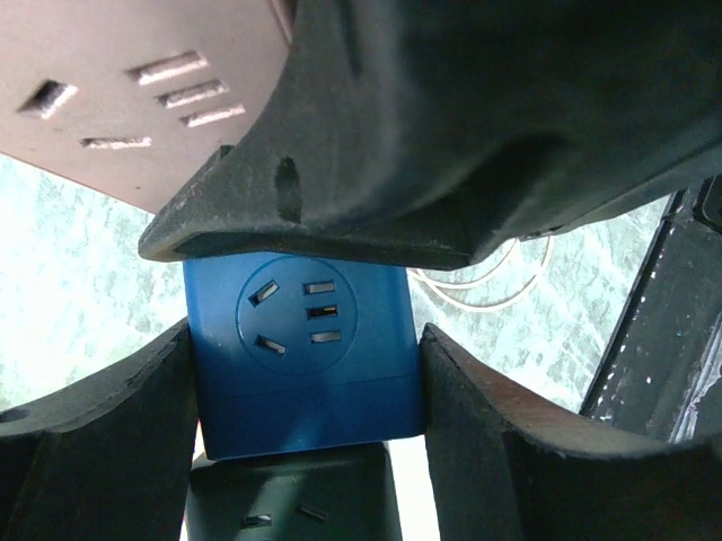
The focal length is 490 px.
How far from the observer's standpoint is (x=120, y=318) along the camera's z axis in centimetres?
32.4

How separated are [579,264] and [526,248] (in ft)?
0.140

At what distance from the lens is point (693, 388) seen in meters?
0.367

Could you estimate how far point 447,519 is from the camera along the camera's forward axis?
0.106 m

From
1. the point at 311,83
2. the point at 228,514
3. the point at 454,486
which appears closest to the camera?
the point at 311,83

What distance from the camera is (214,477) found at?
0.398 ft

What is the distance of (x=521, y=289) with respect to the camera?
363 millimetres

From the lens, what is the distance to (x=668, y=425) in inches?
14.23

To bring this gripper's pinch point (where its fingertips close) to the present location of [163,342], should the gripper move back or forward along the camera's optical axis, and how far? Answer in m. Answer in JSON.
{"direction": "back", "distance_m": 0.031}

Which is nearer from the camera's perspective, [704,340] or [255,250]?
[255,250]

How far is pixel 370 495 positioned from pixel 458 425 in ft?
0.133

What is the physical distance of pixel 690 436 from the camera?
1.182ft

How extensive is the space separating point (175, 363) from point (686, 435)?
15.28 inches

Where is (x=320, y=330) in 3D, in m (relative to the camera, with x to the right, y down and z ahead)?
(-0.010, 0.015, 0.122)

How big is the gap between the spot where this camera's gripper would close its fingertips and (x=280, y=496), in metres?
0.048

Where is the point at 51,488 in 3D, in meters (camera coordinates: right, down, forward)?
(-0.040, 0.028, 0.060)

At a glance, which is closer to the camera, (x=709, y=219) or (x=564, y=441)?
(x=564, y=441)

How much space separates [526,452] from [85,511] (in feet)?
0.207

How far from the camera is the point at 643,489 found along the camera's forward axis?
1.75 inches

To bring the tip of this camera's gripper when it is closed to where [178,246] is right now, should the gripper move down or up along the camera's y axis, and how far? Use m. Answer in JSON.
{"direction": "up", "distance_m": 0.024}

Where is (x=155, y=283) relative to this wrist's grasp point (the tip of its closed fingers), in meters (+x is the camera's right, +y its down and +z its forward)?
(-0.129, -0.009, 0.181)

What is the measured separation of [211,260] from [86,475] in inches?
2.45

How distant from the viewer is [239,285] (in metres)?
0.122

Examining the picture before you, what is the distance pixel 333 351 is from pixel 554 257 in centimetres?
29.0

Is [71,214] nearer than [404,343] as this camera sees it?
No

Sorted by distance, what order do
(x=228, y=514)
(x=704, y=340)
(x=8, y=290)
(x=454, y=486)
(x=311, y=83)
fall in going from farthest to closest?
1. (x=704, y=340)
2. (x=8, y=290)
3. (x=228, y=514)
4. (x=454, y=486)
5. (x=311, y=83)

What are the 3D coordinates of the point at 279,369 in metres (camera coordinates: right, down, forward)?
(-0.021, 0.025, 0.121)
